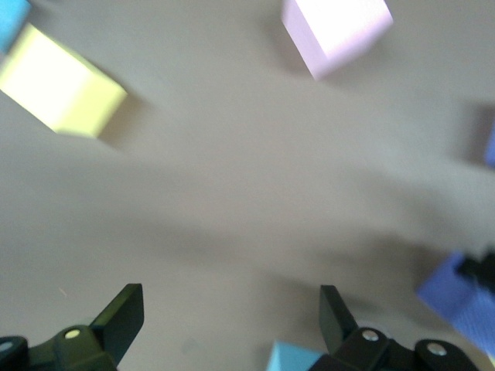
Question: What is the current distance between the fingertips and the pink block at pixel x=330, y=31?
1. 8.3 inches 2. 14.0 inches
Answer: 1. 8.3 inches

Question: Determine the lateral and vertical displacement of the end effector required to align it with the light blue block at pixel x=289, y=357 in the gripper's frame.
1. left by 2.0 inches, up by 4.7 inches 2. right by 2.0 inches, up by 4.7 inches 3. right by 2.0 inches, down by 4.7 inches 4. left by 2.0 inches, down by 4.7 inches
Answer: 3. right by 2.0 inches, down by 4.7 inches

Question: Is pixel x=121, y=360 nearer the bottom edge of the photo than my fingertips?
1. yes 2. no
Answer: 1. yes

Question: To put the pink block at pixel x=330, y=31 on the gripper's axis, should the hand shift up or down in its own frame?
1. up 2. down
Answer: 1. up

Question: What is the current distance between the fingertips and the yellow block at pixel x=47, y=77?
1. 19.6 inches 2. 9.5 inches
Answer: 2. 9.5 inches

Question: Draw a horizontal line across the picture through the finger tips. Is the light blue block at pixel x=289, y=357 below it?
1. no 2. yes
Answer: 2. yes

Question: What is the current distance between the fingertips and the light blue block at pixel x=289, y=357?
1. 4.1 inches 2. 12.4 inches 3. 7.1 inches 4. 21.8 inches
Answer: 3. 7.1 inches

